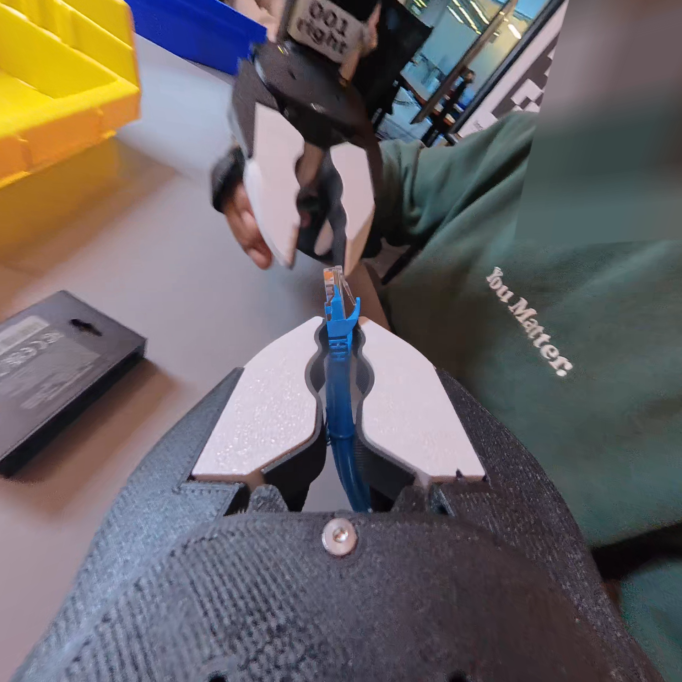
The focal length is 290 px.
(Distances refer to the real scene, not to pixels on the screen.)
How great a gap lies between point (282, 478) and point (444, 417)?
45 mm

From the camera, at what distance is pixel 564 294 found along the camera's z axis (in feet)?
0.79

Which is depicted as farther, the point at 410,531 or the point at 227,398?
the point at 227,398

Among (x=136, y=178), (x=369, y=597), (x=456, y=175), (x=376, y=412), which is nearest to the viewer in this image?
(x=369, y=597)

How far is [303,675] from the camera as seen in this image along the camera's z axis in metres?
0.04

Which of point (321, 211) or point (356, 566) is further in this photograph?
point (321, 211)

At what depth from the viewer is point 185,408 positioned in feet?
0.62

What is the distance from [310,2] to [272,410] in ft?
0.71

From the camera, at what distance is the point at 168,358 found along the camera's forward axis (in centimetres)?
20.0

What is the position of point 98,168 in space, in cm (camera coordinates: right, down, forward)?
(-21.7, -15.4, 25.6)

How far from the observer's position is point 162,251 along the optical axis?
24.5 centimetres

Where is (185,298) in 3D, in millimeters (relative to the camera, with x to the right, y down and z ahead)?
(-126, -35, 232)

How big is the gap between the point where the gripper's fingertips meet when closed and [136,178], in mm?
276

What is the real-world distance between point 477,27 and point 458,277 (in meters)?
6.10

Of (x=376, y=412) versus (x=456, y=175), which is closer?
(x=376, y=412)

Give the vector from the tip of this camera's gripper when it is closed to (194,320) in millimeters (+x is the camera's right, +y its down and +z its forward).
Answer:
(-115, -7, 81)

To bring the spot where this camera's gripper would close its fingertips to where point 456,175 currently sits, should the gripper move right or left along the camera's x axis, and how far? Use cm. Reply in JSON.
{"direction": "right", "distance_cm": 14.6}

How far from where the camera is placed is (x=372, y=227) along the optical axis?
413 millimetres

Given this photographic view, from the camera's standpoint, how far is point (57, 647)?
41mm

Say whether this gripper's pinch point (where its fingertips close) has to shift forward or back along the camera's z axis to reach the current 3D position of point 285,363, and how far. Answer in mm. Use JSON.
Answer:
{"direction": "back", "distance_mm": 48}

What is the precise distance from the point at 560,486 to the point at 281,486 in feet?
0.81

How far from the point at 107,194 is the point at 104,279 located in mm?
97

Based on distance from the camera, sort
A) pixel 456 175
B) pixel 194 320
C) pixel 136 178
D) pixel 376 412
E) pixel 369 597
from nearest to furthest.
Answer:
pixel 369 597
pixel 376 412
pixel 194 320
pixel 136 178
pixel 456 175

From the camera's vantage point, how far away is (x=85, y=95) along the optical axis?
22.2cm

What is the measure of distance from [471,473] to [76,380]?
0.606 ft

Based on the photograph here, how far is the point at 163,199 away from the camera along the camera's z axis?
27.8 centimetres

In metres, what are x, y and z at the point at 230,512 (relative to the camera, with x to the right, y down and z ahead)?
(-0.022, 0.034, 0.058)
